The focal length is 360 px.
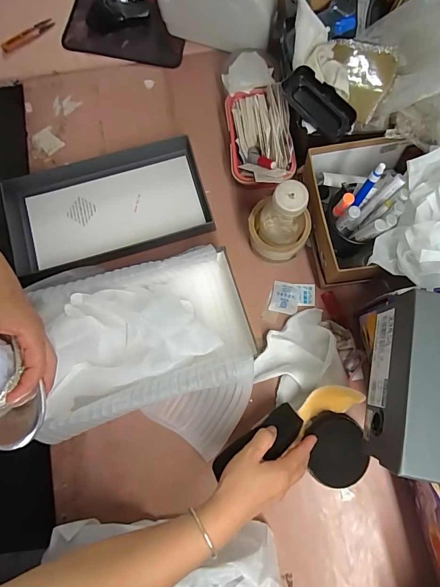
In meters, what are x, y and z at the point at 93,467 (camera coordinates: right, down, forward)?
(-0.174, 0.247, 0.555)

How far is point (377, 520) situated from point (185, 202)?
564mm

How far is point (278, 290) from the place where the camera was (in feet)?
1.83

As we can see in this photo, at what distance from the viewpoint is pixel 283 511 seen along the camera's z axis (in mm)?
506

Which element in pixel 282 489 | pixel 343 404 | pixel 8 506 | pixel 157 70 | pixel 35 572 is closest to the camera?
pixel 35 572

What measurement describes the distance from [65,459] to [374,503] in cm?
44.6

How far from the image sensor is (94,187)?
616mm

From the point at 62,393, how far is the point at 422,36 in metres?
0.67

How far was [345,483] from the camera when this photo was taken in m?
0.48

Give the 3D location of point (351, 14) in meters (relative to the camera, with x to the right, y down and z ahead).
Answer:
(0.191, -0.399, 0.472)

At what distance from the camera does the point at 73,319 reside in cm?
46.6

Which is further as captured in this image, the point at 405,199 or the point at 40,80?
the point at 40,80

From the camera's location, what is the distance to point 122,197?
24.01 inches

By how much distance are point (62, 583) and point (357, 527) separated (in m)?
0.37

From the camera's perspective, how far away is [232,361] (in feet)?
1.52

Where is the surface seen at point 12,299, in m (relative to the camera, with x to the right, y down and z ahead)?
(-0.198, 0.003, 0.383)

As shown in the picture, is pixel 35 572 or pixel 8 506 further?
pixel 8 506

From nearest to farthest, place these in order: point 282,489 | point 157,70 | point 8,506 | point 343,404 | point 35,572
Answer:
1. point 35,572
2. point 282,489
3. point 343,404
4. point 8,506
5. point 157,70

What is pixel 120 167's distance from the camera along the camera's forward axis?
0.61 m

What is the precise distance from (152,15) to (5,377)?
645 millimetres

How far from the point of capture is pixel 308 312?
537mm

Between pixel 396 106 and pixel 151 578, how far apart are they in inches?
23.29

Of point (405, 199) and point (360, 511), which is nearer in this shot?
point (405, 199)
